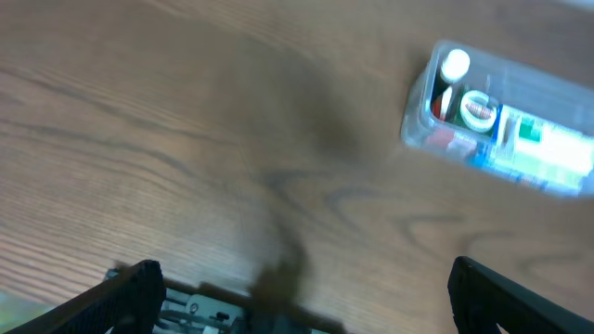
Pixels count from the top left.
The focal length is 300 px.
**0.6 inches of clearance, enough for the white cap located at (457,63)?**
No

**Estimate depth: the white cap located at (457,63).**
15.4 inches

